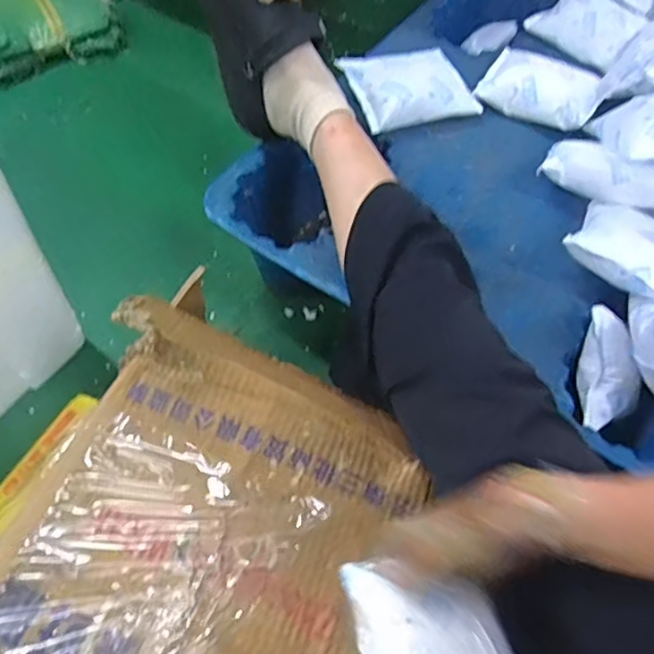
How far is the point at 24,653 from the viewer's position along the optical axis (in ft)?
1.24

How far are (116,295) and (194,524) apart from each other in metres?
0.46

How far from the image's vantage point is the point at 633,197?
661 millimetres

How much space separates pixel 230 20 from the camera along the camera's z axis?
2.024 ft

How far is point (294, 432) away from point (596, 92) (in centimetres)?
62.5

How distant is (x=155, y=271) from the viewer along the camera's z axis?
0.81 metres

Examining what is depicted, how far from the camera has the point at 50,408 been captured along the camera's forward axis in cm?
70.1

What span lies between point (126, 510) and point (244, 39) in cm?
47.8

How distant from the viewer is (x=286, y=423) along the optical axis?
17.51 inches

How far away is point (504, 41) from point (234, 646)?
34.50 inches

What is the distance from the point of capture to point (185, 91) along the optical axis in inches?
38.01

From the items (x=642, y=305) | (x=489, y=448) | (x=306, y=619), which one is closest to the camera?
(x=306, y=619)

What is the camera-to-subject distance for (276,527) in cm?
41.9

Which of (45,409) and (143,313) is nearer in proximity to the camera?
(143,313)

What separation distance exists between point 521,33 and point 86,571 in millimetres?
931

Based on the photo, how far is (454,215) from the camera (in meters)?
0.70

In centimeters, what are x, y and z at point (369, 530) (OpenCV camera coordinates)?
(3.0, 14.5, 42.5)

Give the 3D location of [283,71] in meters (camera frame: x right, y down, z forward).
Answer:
(-0.046, -0.272, 0.638)

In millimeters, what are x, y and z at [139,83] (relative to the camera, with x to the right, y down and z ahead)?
(-311, -404, 991)

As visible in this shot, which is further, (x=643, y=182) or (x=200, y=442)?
(x=643, y=182)

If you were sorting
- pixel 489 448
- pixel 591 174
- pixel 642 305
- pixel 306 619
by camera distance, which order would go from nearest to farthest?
pixel 306 619, pixel 489 448, pixel 642 305, pixel 591 174

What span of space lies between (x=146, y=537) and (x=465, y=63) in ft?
2.53

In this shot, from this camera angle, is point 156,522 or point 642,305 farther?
point 642,305
